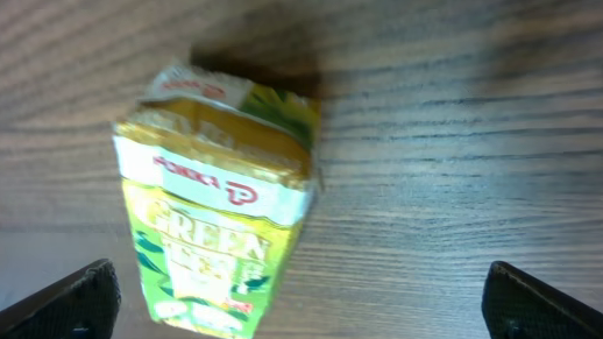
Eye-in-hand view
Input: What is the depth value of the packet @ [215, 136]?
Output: 10 centimetres
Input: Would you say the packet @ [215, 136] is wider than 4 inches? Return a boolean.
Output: false
